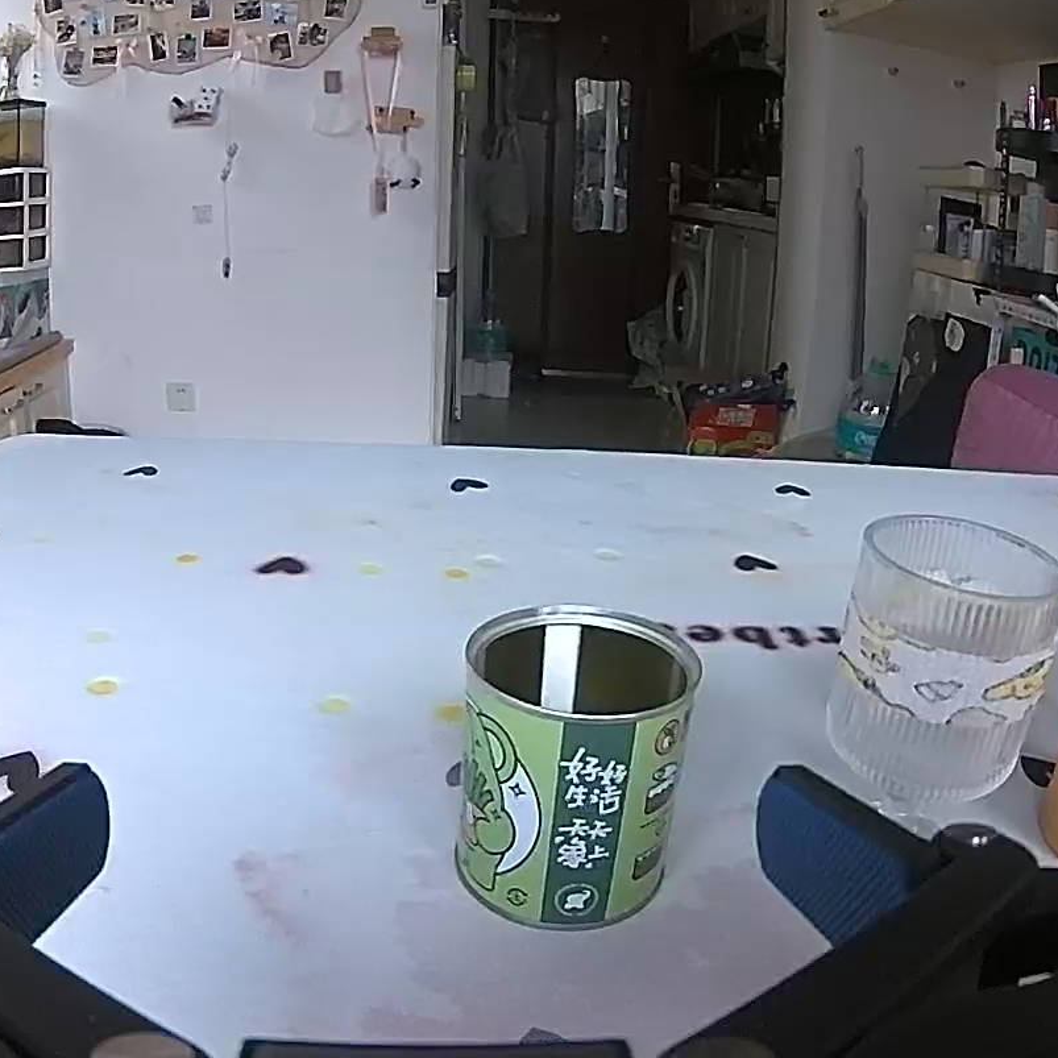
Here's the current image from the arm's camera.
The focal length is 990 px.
Estimate the green tin cup at x=600, y=816's real width, not how big it looks in the image. 65 millimeters
Find the distance between the green tin cup at x=600, y=816 and the camera. 277 millimeters
